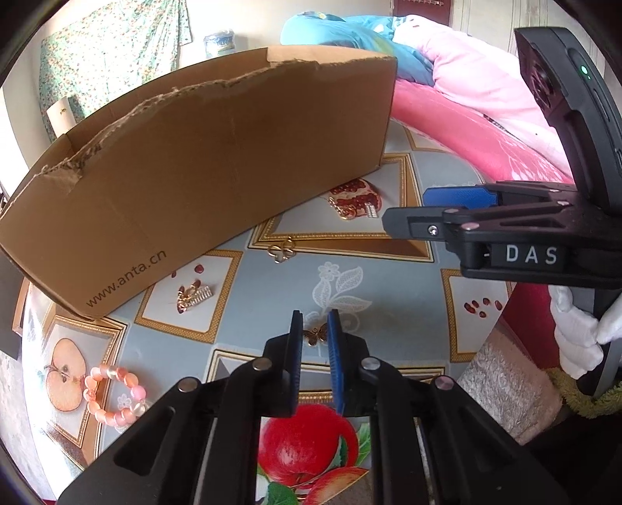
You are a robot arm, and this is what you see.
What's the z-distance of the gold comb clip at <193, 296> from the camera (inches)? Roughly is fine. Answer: 6
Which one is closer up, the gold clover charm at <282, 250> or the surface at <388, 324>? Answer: surface at <388, 324>
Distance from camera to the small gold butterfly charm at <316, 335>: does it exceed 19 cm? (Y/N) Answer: N
